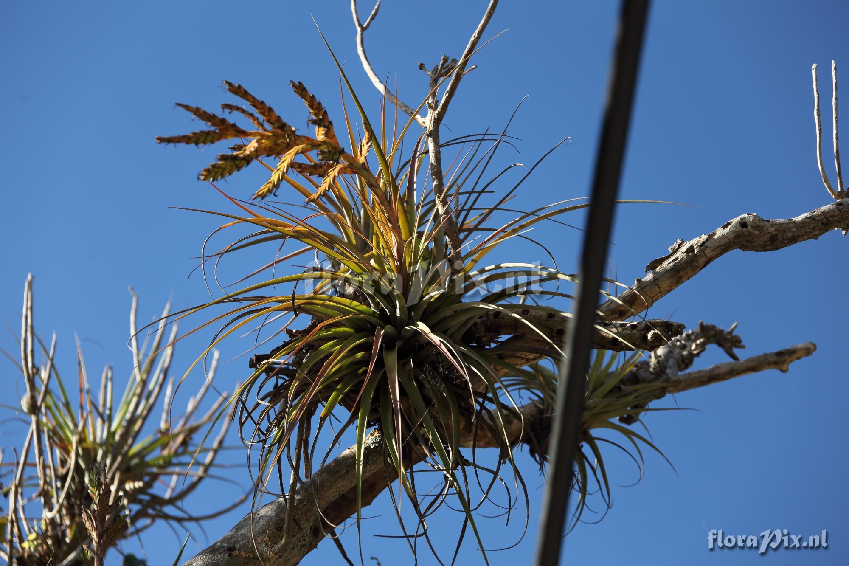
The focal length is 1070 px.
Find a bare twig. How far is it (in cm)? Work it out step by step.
Location: (741, 367)
Endpoints: (666, 389), (816, 348)
Span in pixels = √((816 - 666)² + (389 - 348)²) = 156 px
True span ≈ 20.4 cm
Depth = focal length · true span / span in pixels = 1070 · 20.4 / 156 = 139.9 cm
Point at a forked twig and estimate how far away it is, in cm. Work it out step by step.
Location: (834, 124)
Endpoints: (831, 61), (839, 190)
Span in pixels = √((839 - 831)² + (190 - 61)²) = 129 px
True span ≈ 16.7 cm
Depth = focal length · true span / span in pixels = 1070 · 16.7 / 129 = 138.5 cm
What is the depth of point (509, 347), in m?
1.193
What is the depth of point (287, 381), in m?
1.194
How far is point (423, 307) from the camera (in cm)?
114.8
